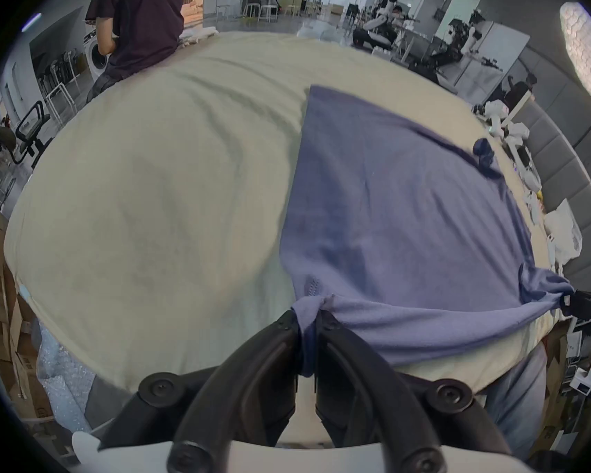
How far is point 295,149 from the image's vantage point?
0.782ft

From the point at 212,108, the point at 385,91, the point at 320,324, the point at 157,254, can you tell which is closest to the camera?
the point at 320,324

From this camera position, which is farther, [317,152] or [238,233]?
[317,152]

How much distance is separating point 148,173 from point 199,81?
25.9cm

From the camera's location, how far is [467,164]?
1.052 ft

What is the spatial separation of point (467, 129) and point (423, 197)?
1.794 feet

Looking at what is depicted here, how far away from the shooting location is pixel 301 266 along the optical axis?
0.181 m

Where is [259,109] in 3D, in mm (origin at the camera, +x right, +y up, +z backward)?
(-60, 200, -266)

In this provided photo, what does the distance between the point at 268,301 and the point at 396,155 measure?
0.281 m

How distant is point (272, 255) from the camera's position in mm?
183

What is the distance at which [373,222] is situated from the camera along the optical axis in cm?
20.9

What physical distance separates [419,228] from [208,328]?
0.261 m

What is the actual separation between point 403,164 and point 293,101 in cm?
21.4

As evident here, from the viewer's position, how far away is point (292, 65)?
1.198 feet

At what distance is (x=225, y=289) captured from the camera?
166mm

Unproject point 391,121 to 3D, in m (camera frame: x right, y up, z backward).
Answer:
(0.187, 0.228, -0.313)

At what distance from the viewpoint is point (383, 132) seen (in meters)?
0.289

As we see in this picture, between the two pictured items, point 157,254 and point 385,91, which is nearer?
point 157,254

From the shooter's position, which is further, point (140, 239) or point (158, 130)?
point (158, 130)

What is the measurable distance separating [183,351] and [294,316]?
123mm

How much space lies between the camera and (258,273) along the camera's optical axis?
0.175 meters

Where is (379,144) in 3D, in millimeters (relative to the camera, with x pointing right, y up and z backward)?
(133, 147, -272)

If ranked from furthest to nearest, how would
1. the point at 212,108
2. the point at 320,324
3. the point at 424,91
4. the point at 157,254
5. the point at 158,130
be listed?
the point at 424,91 > the point at 212,108 > the point at 158,130 > the point at 157,254 > the point at 320,324
